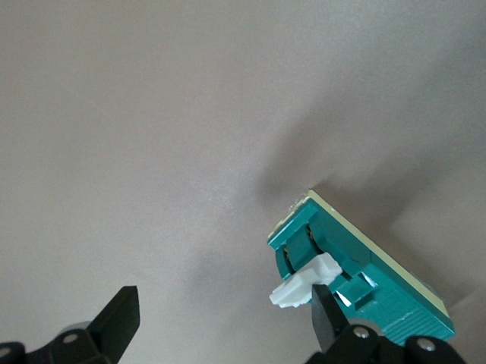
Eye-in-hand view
<question>How far do the fingertips need to slide left or right to match up with the white lever at (303, 287)?
A: left by 45 millimeters
B: right by 45 millimeters</question>
<answer>B</answer>
<question>Project the fingertip-to-white lever at (303, 287) vector onto the approach axis: how long is it in millimetres? Roughly is fine.</question>
<answer>6 millimeters.</answer>
